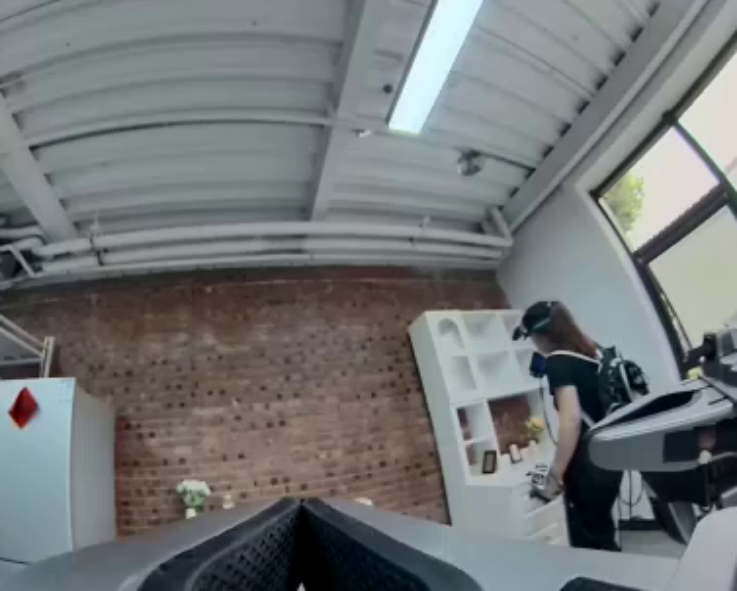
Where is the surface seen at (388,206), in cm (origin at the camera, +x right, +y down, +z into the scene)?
(17.4, -74.6, 255.5)

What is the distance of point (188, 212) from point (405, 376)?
2.027m

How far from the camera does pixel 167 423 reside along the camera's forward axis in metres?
1.375

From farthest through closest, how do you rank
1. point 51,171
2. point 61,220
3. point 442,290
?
1. point 442,290
2. point 61,220
3. point 51,171

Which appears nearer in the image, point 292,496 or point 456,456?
point 292,496

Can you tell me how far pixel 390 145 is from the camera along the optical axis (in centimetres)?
206.3

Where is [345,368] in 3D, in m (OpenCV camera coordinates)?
(-0.151, 0.502, 2.003)

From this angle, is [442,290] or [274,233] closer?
[274,233]

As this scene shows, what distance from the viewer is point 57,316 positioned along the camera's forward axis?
1.391 metres

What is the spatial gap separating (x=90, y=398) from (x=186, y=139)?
62.09 inches

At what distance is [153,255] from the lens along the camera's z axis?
165.3 centimetres

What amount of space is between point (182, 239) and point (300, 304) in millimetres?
948

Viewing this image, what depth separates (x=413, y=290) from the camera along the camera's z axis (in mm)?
2609

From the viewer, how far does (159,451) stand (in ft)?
4.183

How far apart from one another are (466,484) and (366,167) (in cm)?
220.4

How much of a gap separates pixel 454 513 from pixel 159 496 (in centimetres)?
186.0

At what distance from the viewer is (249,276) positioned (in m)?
2.111

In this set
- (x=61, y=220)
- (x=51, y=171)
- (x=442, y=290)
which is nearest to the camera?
(x=51, y=171)

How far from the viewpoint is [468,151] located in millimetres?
1840

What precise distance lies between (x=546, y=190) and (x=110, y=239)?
3279 mm

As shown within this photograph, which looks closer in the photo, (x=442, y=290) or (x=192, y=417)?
(x=192, y=417)

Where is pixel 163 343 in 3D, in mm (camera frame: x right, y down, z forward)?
(-1328, 275, 1614)

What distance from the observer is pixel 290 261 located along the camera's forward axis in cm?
227.9
